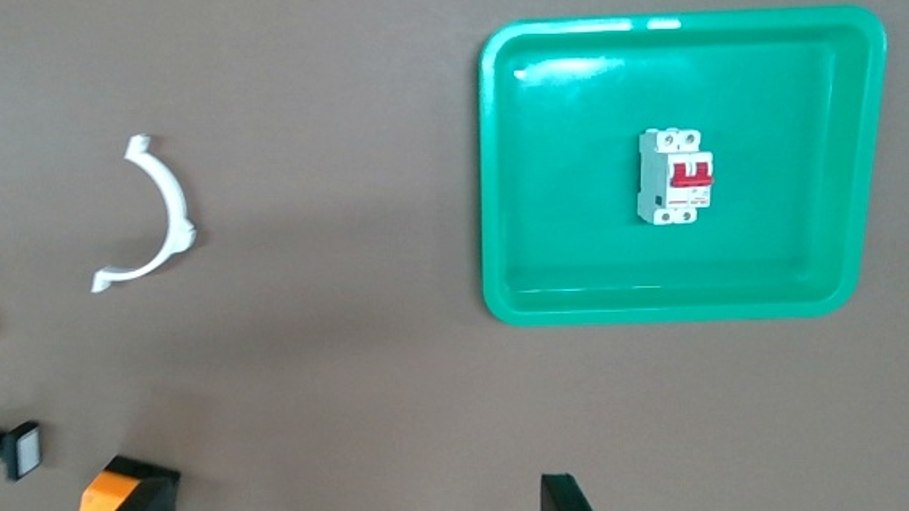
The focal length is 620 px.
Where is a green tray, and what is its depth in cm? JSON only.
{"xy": [778, 85], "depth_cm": 54.2}
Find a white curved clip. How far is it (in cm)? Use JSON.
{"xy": [179, 241], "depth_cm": 57.3}
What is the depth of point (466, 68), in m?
0.55
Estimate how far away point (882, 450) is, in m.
0.62
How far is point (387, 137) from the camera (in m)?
0.56
